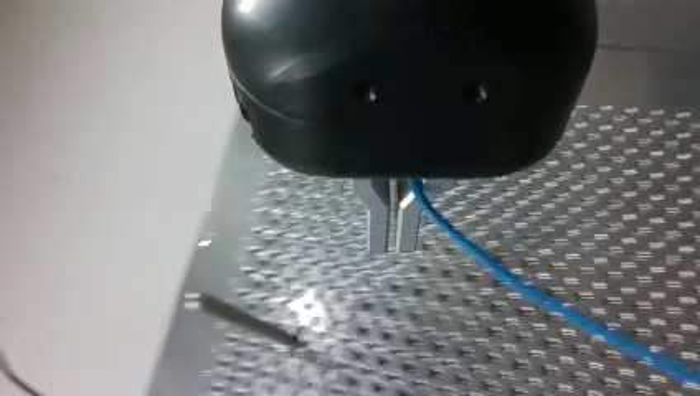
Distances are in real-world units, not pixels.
1. Distance from the spot at [81, 142] to the spot at [116, 327]? Don't use digits.
Twenty-one centimetres
2. how far behind the spot at [534, 228], depth-wise, is the spot at [81, 142]? Don't use digits.
Thirteen centimetres
3. What is the distance between the camera and the spot at [377, 327]? Don't use digits.
Forty centimetres
4. I want to know how far the spot at [461, 220] is from the camera. Don't use digits.
Forty-two centimetres
5. Distance of the spot at [116, 327] from the lens? Don't use digits.
Forty-five centimetres
6. What's the camera depth reading for the spot at [118, 231]? Don't use digits.
Forty-nine centimetres
